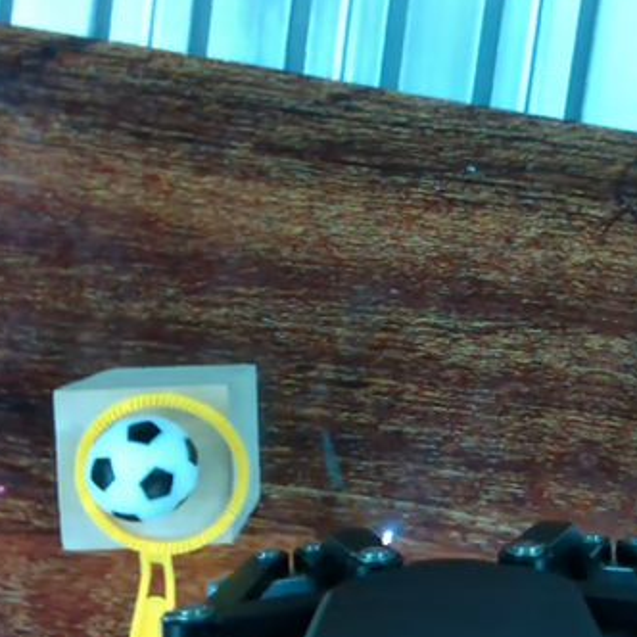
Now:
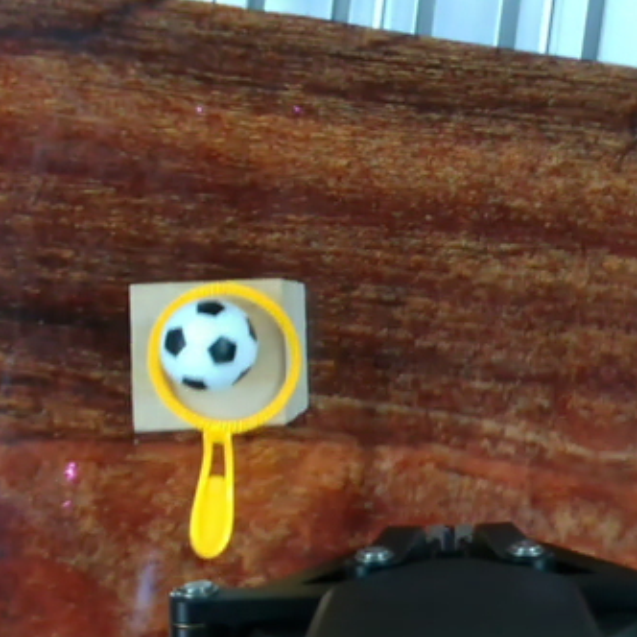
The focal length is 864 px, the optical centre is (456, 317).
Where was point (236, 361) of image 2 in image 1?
[174, 492]
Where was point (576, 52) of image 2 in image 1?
[559, 108]
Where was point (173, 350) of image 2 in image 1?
[101, 483]
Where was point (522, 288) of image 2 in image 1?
[496, 369]
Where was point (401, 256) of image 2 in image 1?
[364, 333]
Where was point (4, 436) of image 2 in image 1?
out of view
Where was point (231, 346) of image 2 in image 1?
[167, 477]
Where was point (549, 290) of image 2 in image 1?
[525, 372]
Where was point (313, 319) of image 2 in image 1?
[266, 402]
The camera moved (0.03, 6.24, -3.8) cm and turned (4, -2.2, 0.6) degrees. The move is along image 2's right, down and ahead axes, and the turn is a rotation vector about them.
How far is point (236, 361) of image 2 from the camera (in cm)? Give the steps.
Same point in image 1: (174, 492)
Lens distortion: small
With the camera's turn undone = (174, 492) rotated by (-4, 2.2, -0.6) degrees = (208, 556)
Parallax in y = 556 − 361 = 195 px
Pixels from centre = 556 − 317 = 239 px
Depth = (focal length × move down − pixels from centre × move ahead) ÷ parallax = (864 × 6.24 − 239 × (-3.8)) ÷ 195 = (5391.36 − (-908.2)) ÷ 195 = 6299.56 ÷ 195 = 32.3 cm
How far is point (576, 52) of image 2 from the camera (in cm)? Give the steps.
Same point in image 1: (559, 108)
Lens distortion: small
With the camera's turn undone = (559, 108) rotated by (-4, 2.2, -0.6) degrees = (589, 169)
Parallax in y = 169 − 52 = 117 px
Pixels from centre = 169 − 317 = -148 px
Depth = (focal length × move down − pixels from centre × move ahead) ÷ parallax = (864 × 6.24 − (-148) × (-3.8)) ÷ 117 = (5391.36 − 562.4) ÷ 117 = 4828.96 ÷ 117 = 41.3 cm
